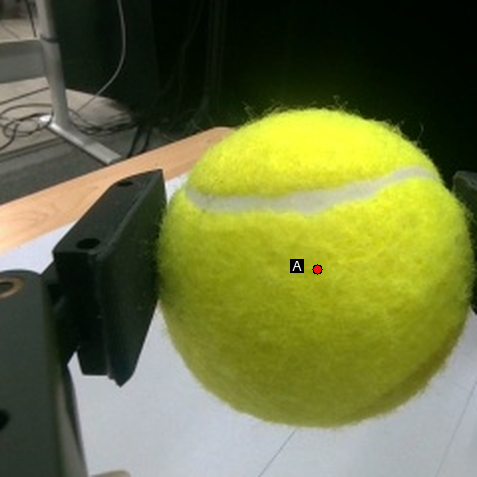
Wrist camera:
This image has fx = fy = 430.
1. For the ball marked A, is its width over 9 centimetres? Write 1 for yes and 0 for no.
0
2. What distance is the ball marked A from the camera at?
Approx. 5.7 centimetres.
